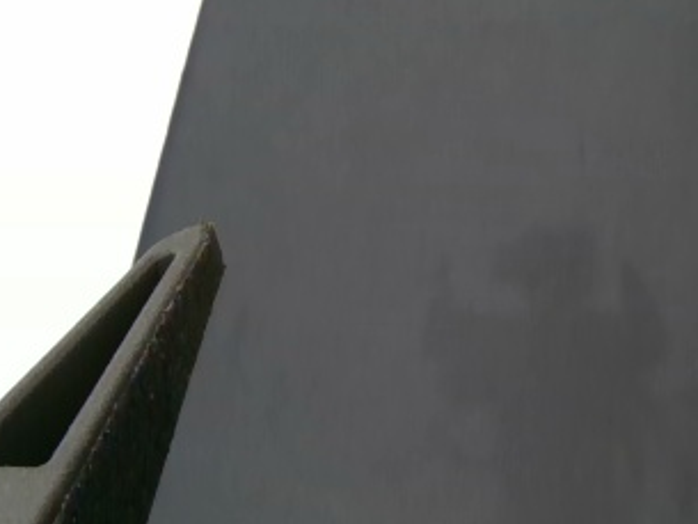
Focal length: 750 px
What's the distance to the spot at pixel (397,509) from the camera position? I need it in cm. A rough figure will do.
41 cm

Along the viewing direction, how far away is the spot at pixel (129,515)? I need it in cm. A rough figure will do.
9 cm

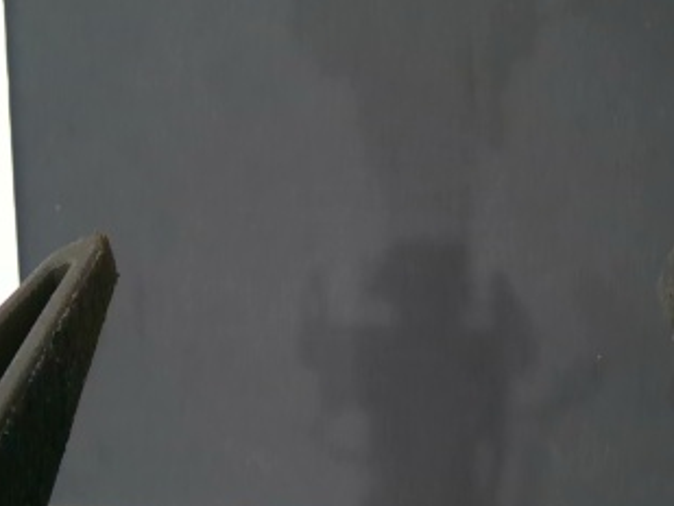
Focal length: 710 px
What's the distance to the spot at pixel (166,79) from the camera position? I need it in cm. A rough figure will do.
45 cm

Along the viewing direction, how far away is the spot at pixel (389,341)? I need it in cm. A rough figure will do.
44 cm

